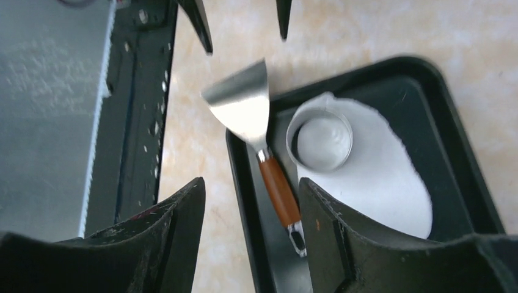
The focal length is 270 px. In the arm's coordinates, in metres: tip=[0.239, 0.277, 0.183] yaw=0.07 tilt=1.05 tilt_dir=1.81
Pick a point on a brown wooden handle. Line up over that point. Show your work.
Brown wooden handle: at (275, 182)
Going straight down, the gripper lands at: (294, 188)
Offset right in the picture: about -0.018 m
Offset up in the picture: about 0.006 m
Picture right, in the arm's axes = (cos(yaw), sin(yaw)) = (cos(0.07), sin(0.07)) = (0.998, 0.070)
Picture up, in the arm's axes = (-sin(yaw), cos(yaw)) = (-0.070, 0.998)
Move = offset right * picture right + offset up * picture up = -0.018 * (0.998, 0.070) + 0.006 * (-0.070, 0.998) = (-0.018, 0.005) m
New position = tip + move = (0.239, 0.277) + (-0.018, 0.005) = (0.221, 0.282) m
Length of the move = sqrt((-0.018)^2 + 0.005^2) = 0.019 m
Lined up to begin with (within 0.02 m)? 0.019 < 0.02, so yes
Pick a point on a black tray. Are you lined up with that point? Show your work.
Black tray: at (400, 85)
Going straight down, the gripper lands at: (294, 188)
Offset right in the picture: about 0.122 m
Offset up in the picture: about 0.115 m
Picture right, in the arm's axes = (cos(yaw), sin(yaw)) = (cos(0.07), sin(0.07)) = (0.998, 0.070)
Picture up, in the arm's axes = (-sin(yaw), cos(yaw)) = (-0.070, 0.998)
Move = offset right * picture right + offset up * picture up = 0.122 * (0.998, 0.070) + 0.115 * (-0.070, 0.998) = (0.114, 0.123) m
New position = tip + move = (0.239, 0.277) + (0.114, 0.123) = (0.353, 0.400) m
Length of the move = sqrt(0.114^2 + 0.123^2) = 0.168 m
Lined up (within 0.02 m)? 0.168 >= 0.02, so no
